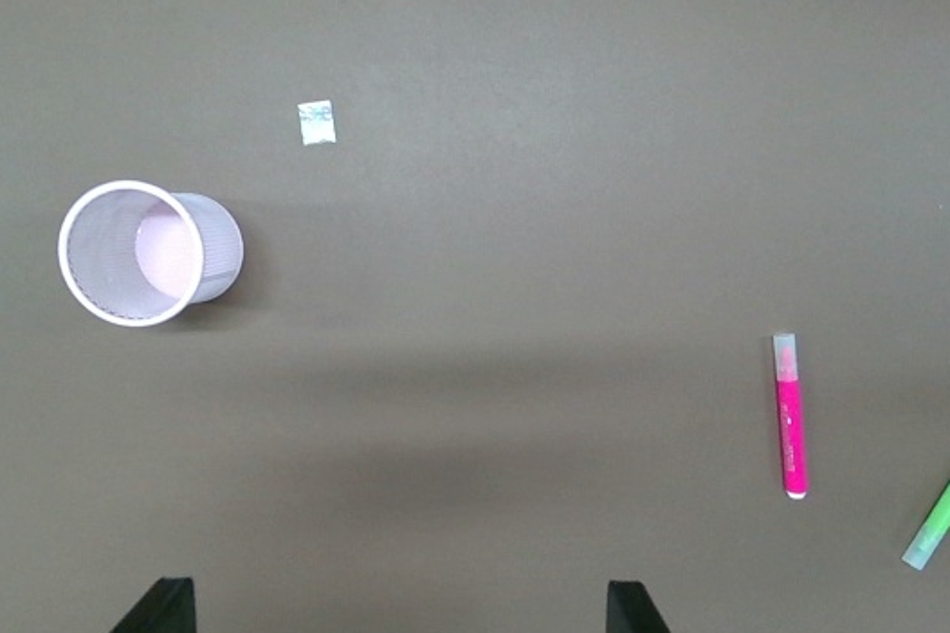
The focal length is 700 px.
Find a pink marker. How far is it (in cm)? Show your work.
Pixel: (788, 388)
Opposite edges: (783, 334), (796, 499)
Size in pixels = sqrt((796 - 783)^2 + (499 - 334)^2) = 166 px
Real size ≈ 13.3 cm
Depth = focal length * real size / size in pixels = 700 * 13.3 / 166 = 56.1 cm
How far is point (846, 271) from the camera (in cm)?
52.8
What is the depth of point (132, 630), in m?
0.13
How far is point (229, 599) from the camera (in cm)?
57.4
